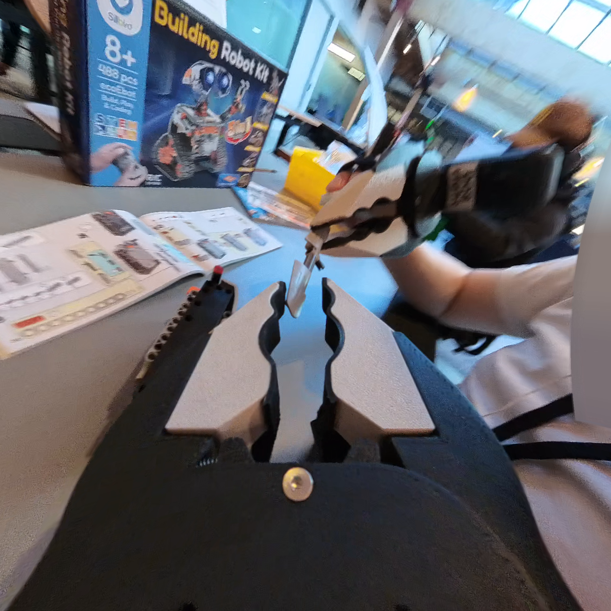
How far off is the blue kit box near 172,99 from whoever took this picture? Tell me briefly.

The camera is 13.5 in from the blue kit box near 172,99.

In three-dimensional space, how far apart are the surface at 412,352 and the open instruction booklet near 115,257? Tell me briefly.

Roughly 11.5 in in a straight line.

Is the grey table near 49,413 more than 3 in from where the picture was taken? Reply YES or NO.

YES

From this vantage point, how far off is the open instruction booklet near 115,257? Tell me briefly.

Maybe 10.2 in.

